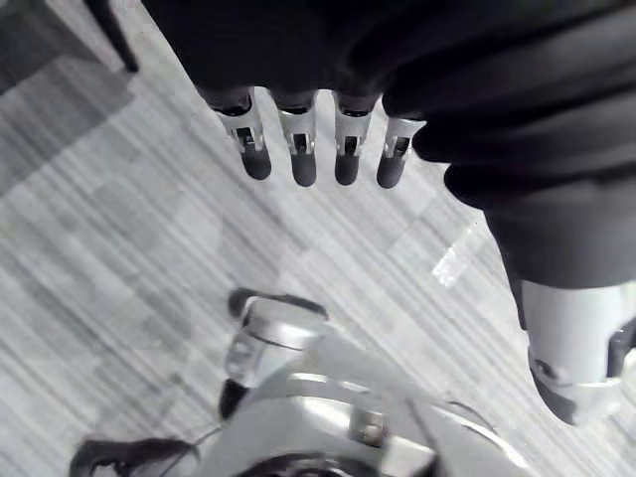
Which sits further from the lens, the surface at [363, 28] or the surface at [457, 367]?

the surface at [457, 367]

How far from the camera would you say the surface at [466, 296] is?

approx. 0.641 m

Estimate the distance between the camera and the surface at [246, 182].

approx. 0.561 m

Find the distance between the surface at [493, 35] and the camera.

approx. 0.063 m

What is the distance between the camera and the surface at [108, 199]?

approx. 0.509 m

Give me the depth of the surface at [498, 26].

approx. 0.060 m

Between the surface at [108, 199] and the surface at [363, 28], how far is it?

approx. 0.577 m

